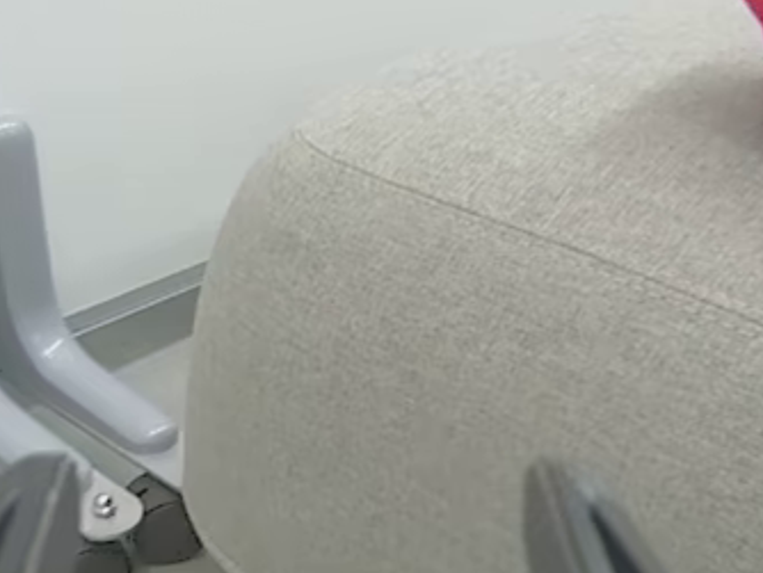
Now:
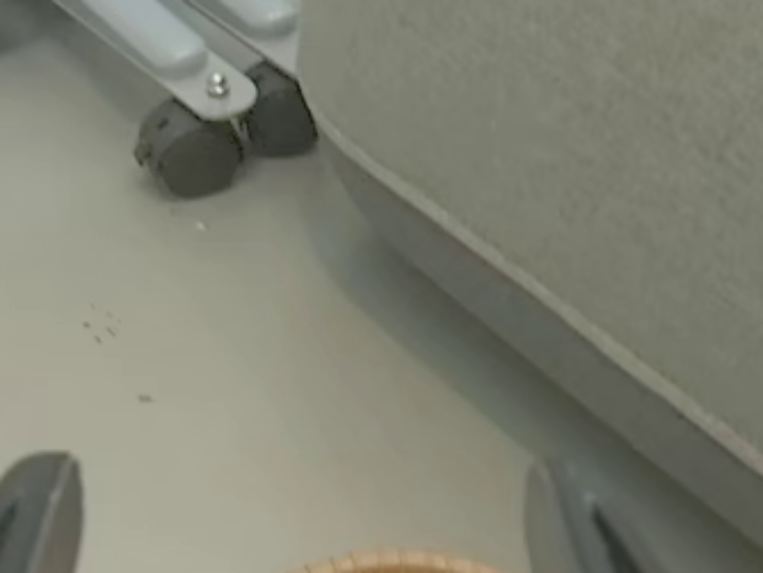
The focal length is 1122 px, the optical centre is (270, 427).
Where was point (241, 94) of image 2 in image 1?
[126, 513]
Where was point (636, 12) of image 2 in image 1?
[512, 478]
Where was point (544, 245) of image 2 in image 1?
out of view
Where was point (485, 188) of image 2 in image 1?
out of view
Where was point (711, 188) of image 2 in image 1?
out of view
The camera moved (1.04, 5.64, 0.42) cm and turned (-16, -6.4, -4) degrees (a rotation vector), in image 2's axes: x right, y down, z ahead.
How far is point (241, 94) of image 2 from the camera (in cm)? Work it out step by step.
Same point in image 1: (126, 513)
Lens distortion: small
With the camera's turn undone = (126, 513) rotated by (16, 6.4, 4) degrees = (257, 191)
Disparity in y = 191 - 94 = 97 px
Pixels from centre = 191 - 427 = -236 px
Depth = (focal length * move down - pixels from centre * move ahead) / disparity = (1122 * 5.64 - (-236) * 0.42) / 97 = (6328.08 - (-99.12)) / 97 = 6427.2 / 97 = 66.3 cm
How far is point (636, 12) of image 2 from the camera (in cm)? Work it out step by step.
Same point in image 1: (512, 478)
Lens distortion: small
With the camera's turn undone = (512, 478) rotated by (16, 6.4, 4) degrees = (663, 179)
Disparity in y = 179 - 12 = 167 px
Pixels from centre = 179 - 427 = -248 px
Depth = (focal length * move down - pixels from centre * move ahead) / disparity = (1122 * 5.64 - (-248) * 0.42) / 167 = (6328.08 - (-104.16)) / 167 = 6432.24 / 167 = 38.5 cm
